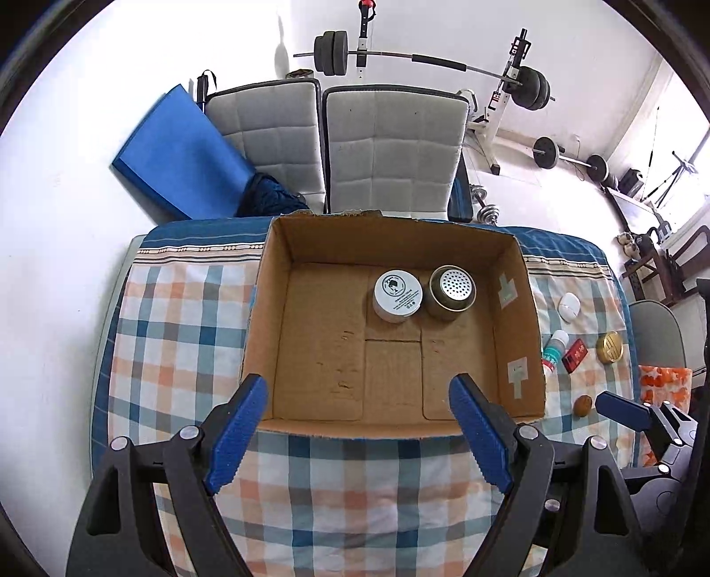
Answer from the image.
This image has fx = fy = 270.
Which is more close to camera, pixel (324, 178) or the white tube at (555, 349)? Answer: white tube at (555, 349)
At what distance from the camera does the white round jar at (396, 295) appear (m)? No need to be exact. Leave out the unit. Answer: 0.37
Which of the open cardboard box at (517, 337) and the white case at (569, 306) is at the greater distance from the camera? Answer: white case
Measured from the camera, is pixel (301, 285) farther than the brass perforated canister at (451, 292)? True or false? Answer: true
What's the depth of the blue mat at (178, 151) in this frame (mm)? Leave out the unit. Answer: 516
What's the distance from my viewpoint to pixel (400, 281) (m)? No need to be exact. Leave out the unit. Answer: 0.38
